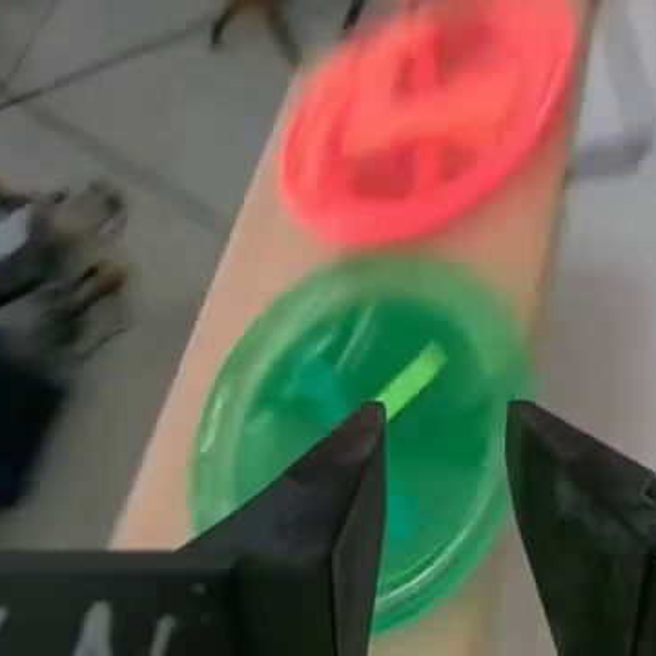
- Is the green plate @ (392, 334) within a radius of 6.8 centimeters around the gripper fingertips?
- No.
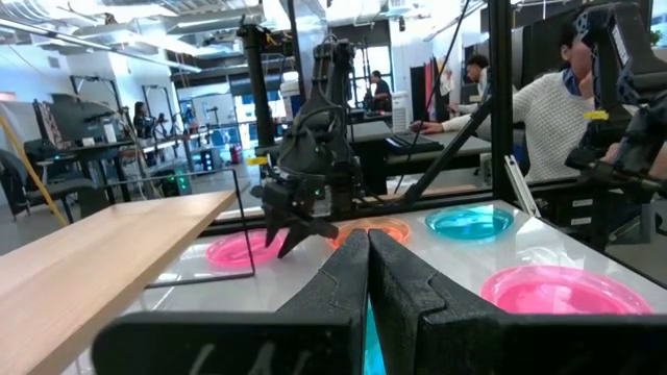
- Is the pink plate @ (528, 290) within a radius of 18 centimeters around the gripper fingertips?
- No.
